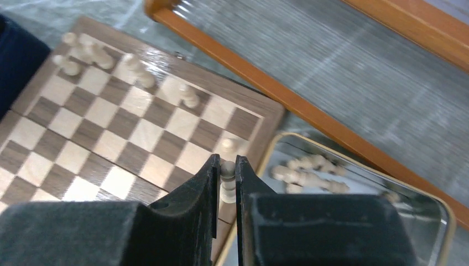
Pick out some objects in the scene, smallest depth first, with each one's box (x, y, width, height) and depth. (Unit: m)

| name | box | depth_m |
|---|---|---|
| brown wooden frame | [145, 0, 324, 229] | 0.272 |
| wooden chessboard | [0, 17, 284, 194] | 0.273 |
| dark blue object | [0, 14, 50, 105] | 0.282 |

